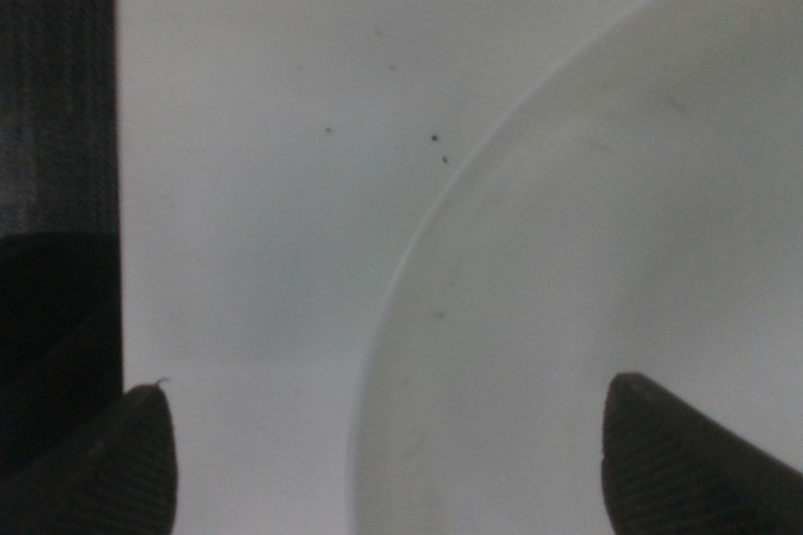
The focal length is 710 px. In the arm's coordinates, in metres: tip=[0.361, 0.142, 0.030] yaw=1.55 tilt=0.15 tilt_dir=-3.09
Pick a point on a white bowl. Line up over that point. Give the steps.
White bowl: pixel (639, 243)
Going straight down, the gripper lands at: (390, 384)
Offset right in the picture ≈ 0.047 m
Offset up in the picture ≈ 0.025 m
Picture right, in the arm's axes = (cos(yaw), sin(yaw)) = (cos(1.55), sin(1.55)) = (0.021, 1.000)
Picture up, in the arm's axes = (-sin(yaw), cos(yaw)) = (-1.000, 0.021)
Move = offset right · picture right + offset up · picture up = 0.047 · (0.021, 1.000) + 0.025 · (-1.000, 0.021) = (-0.024, 0.048) m
Goal = tip + move = (0.361, 0.142) + (-0.024, 0.048) = (0.337, 0.190) m
Length of the move = √((-0.024)² + 0.048²) = 0.054 m
Lined up to begin with (within 0.02 m)? 0.054 ≥ 0.02, so no
